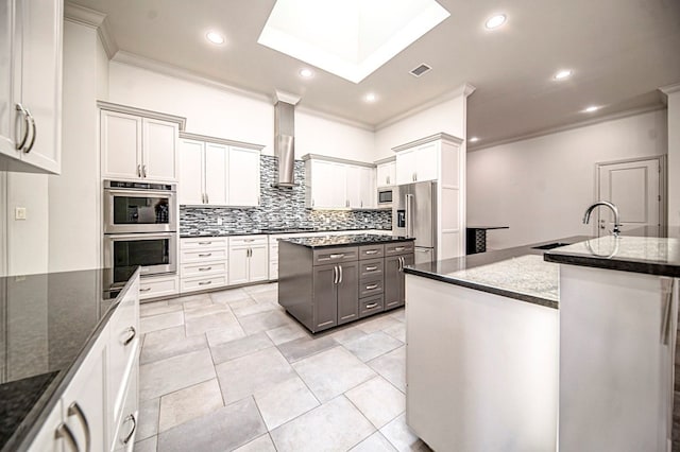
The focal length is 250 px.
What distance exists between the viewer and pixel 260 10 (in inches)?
107

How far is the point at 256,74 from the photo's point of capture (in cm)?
398

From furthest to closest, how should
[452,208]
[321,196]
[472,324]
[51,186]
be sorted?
1. [321,196]
2. [452,208]
3. [51,186]
4. [472,324]

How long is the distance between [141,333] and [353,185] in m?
4.26

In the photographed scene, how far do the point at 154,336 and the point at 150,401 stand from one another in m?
1.04

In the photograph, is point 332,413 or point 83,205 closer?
point 332,413

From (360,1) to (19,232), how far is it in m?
4.81

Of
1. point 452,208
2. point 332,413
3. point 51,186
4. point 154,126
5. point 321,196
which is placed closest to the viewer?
point 332,413

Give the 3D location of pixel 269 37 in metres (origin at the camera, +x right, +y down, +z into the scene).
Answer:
(-0.94, -2.50, 3.32)

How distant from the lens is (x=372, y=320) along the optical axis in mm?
2822

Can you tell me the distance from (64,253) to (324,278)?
2.79 metres

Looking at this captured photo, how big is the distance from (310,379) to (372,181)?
4648mm

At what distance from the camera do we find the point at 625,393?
68cm

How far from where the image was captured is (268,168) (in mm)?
4707

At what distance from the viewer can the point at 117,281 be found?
1.19 m

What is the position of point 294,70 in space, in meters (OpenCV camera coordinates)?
(-0.70, -2.41, 3.86)

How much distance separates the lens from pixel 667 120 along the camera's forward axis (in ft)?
14.4

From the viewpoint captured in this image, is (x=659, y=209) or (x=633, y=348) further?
(x=659, y=209)

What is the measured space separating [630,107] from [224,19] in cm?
729

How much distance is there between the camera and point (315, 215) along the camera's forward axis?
5.38 m

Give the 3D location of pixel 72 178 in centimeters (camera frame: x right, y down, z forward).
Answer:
(-289, -51, 270)

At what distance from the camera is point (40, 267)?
2.11m

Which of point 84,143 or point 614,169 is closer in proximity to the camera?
point 84,143
